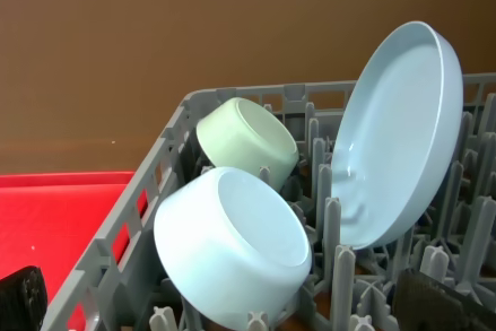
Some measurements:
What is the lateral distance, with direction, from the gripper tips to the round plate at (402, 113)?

right: 15.8cm

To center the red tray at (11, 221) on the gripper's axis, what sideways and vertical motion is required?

left: 25.9cm, down: 19.4cm

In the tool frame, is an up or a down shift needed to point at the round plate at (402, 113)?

down

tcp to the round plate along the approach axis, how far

~23.4cm

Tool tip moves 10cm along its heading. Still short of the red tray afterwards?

yep

